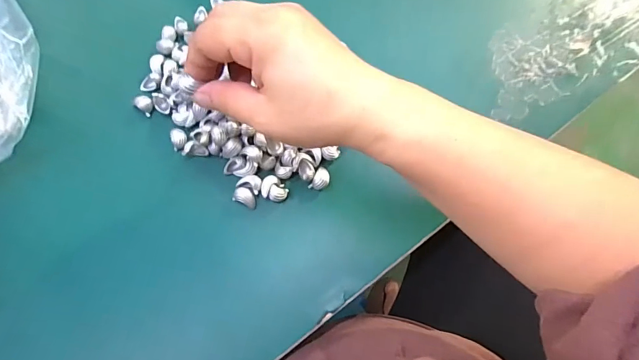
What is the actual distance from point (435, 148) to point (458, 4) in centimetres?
23.6

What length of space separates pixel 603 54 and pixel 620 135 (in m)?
0.92

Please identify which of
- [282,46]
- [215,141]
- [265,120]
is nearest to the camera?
[282,46]

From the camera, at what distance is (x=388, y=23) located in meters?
0.35

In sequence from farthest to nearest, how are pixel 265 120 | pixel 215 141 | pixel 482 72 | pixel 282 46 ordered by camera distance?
pixel 482 72 → pixel 215 141 → pixel 265 120 → pixel 282 46

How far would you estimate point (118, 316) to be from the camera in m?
0.37

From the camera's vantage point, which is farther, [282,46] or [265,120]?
[265,120]

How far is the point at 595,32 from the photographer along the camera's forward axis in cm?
33.8

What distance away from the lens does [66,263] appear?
1.075ft

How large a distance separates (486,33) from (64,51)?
1.278 feet

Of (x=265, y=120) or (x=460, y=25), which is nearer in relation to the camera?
(x=265, y=120)

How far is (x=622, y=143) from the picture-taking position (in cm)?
104.0

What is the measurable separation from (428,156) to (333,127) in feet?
0.17

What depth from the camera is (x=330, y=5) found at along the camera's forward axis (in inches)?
13.76

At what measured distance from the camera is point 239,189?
294mm

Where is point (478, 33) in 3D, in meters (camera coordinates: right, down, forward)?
(0.147, -0.136, 0.341)

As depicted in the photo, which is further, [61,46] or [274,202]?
[61,46]

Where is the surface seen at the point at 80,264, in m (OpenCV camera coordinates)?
(-0.217, 0.076, 0.335)

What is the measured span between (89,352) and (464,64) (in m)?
0.44

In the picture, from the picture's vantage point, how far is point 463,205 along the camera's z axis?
0.21 metres

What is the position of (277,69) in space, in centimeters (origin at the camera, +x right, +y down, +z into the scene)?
(-2.1, -5.4, 18.0)

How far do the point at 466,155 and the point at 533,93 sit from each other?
7.40 inches

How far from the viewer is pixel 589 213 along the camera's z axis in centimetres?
18.9
